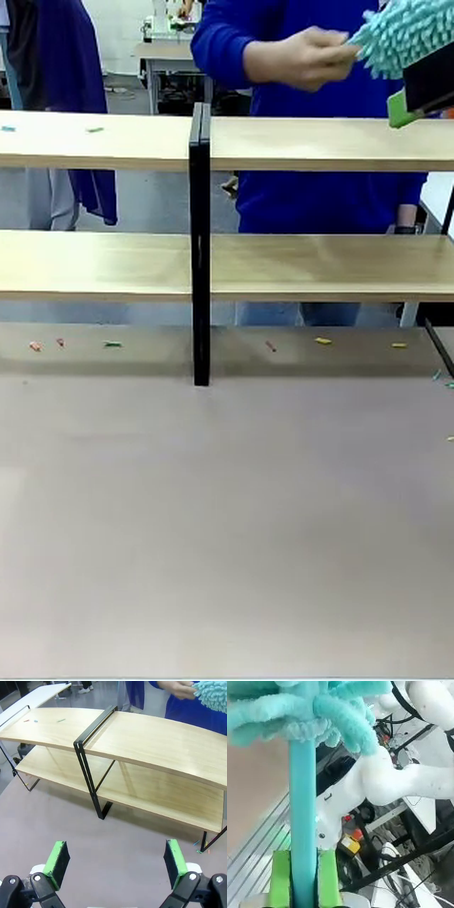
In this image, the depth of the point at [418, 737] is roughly 2.77 metres.
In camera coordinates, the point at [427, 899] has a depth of 1.51 metres.
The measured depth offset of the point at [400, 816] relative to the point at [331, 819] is 1.51 metres.
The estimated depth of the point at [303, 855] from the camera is 0.14 metres.
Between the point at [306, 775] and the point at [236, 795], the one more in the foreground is the point at [306, 775].
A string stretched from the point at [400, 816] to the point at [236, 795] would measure 2.01 metres.
